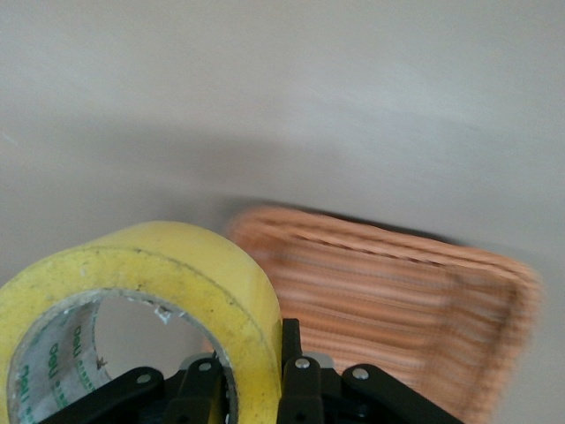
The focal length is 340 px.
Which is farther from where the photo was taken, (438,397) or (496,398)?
(438,397)

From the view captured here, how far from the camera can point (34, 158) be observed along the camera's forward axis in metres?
0.305

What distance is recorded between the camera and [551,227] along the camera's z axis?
299 millimetres

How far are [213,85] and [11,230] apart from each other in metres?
0.240

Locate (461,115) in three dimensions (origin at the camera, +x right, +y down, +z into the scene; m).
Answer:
(0.146, -0.081, 0.280)

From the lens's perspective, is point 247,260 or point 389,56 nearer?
point 247,260

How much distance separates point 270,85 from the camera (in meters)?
0.281

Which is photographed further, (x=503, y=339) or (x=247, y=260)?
(x=503, y=339)

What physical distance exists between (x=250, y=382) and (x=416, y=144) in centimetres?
24.2

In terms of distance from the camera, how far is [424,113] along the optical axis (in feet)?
0.922

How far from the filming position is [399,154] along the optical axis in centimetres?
29.0

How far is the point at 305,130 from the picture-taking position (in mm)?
289

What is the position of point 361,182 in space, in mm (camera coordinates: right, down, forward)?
(67, -27, 297)

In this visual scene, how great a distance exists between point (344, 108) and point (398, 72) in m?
0.051

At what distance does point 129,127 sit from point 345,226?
0.666ft

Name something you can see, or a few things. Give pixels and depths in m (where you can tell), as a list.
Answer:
- basket (397, 292): 0.318 m
- tape (142, 301)

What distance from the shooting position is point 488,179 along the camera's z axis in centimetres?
29.1

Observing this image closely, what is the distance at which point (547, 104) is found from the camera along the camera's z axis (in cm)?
27.5
